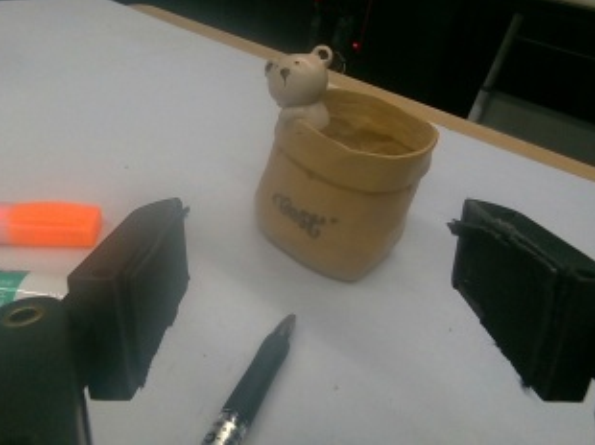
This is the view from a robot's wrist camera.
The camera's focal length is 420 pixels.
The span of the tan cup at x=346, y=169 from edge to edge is 7 cm.
